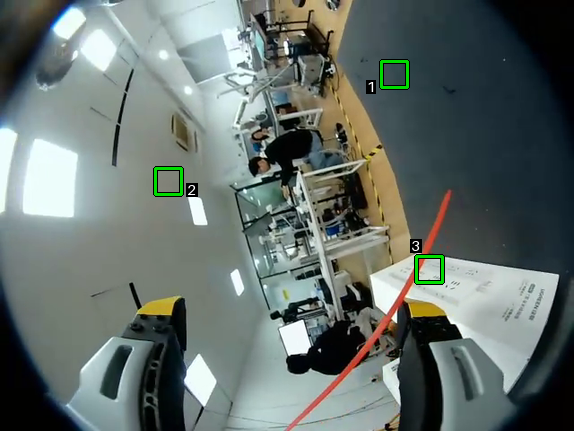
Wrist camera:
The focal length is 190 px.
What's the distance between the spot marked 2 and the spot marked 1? 3230 mm
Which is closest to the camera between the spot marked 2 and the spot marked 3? the spot marked 3
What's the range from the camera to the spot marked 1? 194 mm
